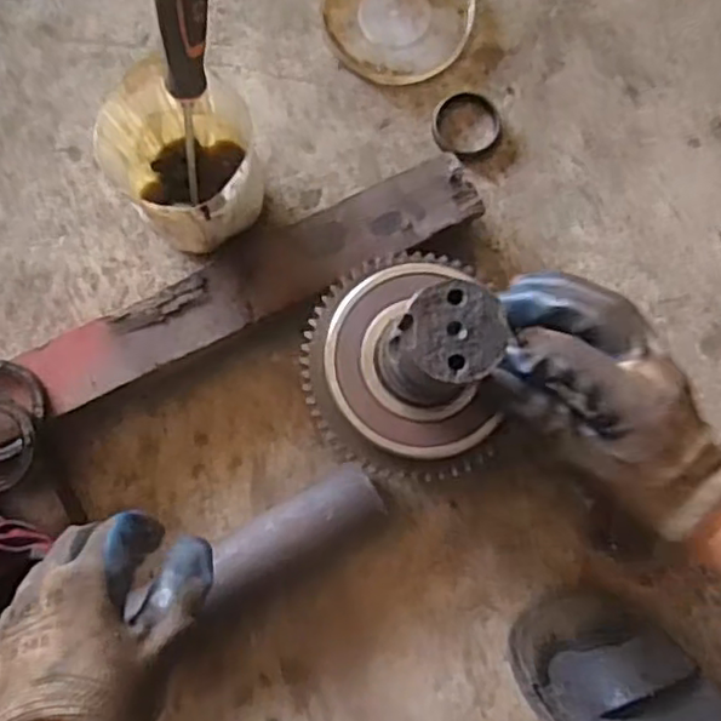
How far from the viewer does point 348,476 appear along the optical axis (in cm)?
53.2

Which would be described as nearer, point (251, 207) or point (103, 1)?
point (251, 207)

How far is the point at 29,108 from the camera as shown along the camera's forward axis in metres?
0.583

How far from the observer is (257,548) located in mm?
509

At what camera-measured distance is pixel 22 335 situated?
56.4cm

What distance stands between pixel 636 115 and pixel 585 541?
32.0 centimetres

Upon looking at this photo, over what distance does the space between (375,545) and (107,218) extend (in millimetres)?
313

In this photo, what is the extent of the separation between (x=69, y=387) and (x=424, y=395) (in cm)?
24.2

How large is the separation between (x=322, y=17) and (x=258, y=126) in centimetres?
10.2

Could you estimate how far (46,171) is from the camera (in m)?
0.577

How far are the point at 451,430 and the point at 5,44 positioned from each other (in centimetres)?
45.9

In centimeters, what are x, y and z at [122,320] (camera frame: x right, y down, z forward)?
(-16.1, -2.7, 51.6)

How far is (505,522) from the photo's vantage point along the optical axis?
1.857 ft

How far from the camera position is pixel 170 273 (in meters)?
0.576

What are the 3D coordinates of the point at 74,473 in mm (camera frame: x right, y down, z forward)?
(-206, 81, 549)

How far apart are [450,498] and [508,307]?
0.194 metres

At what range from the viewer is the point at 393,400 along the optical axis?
1.416 feet

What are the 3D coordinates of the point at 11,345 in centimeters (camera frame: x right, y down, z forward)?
(-26.0, -1.1, 56.4)

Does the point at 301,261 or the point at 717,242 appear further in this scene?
the point at 717,242

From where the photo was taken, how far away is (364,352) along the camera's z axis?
432 millimetres

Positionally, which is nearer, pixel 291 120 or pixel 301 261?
pixel 301 261
